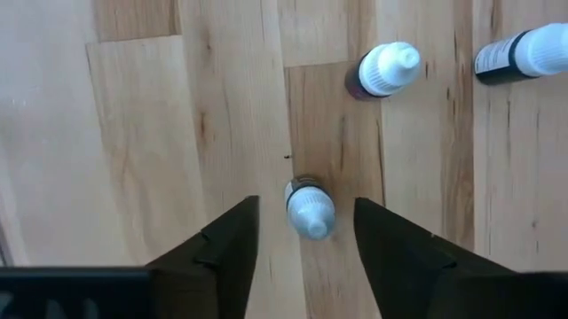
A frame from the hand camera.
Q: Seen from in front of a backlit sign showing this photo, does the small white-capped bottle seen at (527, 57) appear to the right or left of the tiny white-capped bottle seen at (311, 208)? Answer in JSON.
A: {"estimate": "right"}
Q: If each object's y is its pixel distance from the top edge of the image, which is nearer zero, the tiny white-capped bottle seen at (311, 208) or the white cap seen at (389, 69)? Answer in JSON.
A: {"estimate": "the white cap"}
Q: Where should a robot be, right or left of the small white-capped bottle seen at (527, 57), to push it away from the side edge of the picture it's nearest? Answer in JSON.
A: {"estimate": "right"}
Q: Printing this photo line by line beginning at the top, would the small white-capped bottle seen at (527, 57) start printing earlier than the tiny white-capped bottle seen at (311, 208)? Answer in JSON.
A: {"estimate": "yes"}
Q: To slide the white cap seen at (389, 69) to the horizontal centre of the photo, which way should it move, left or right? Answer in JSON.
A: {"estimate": "left"}
